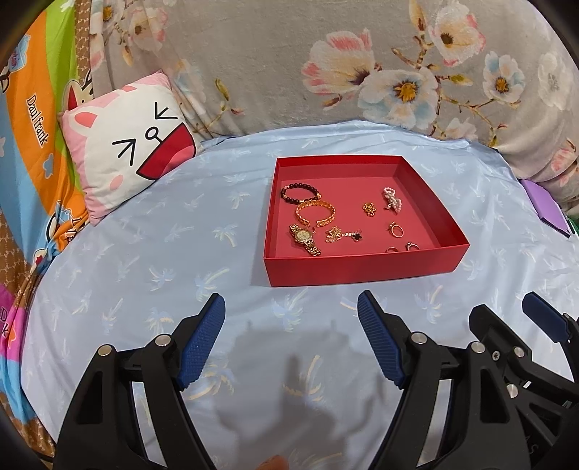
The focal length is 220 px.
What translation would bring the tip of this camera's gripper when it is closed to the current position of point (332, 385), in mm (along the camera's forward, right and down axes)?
(32, 38, 99)

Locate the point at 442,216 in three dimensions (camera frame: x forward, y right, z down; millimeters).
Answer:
(259, 213, -26)

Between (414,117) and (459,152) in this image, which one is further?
(414,117)

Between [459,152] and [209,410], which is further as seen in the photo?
[459,152]

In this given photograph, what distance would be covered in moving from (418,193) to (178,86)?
0.69 metres

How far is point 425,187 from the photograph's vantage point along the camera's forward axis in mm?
299

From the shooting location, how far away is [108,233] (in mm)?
351

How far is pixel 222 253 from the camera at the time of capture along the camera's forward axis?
0.29m

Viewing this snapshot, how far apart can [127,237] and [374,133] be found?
0.59 metres

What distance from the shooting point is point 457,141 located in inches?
18.48

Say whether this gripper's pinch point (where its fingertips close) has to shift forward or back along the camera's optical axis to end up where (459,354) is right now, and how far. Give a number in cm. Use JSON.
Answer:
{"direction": "back", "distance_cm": 7.2}

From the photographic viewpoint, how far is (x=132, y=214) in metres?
0.39

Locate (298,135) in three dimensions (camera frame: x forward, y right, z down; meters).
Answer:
(0.536, 0.021, -0.257)

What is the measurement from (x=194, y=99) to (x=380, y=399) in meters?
0.74

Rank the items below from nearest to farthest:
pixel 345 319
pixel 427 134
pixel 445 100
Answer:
1. pixel 345 319
2. pixel 445 100
3. pixel 427 134

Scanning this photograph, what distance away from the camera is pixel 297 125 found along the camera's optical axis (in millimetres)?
566

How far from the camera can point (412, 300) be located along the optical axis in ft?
0.70

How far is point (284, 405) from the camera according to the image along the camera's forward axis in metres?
0.15

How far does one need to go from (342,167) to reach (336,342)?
0.31 meters

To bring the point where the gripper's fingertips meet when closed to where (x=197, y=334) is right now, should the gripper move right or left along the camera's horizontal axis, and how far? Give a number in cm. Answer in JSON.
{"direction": "left", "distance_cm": 3.6}

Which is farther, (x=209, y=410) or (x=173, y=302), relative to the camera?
(x=173, y=302)

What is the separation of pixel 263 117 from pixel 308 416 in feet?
2.08

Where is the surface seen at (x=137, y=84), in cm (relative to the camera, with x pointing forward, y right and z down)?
(40.9, -43.0, -42.7)

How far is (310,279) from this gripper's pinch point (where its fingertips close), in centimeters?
10.8

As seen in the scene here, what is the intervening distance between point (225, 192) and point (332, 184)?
0.657 ft

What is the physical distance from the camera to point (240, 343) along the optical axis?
19.9 centimetres

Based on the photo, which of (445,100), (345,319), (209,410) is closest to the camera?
(209,410)
